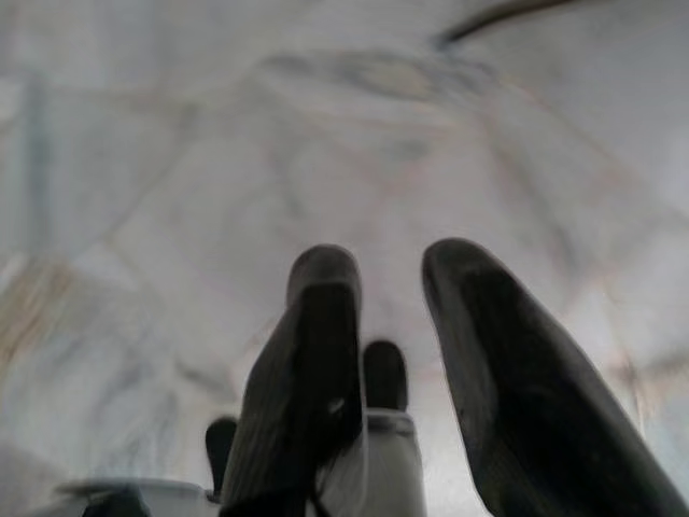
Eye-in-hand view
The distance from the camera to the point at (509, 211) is 65 centimeters.
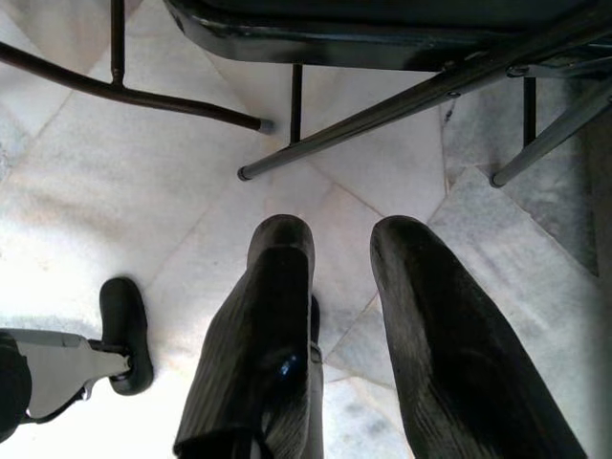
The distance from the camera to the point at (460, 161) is 64 centimeters.
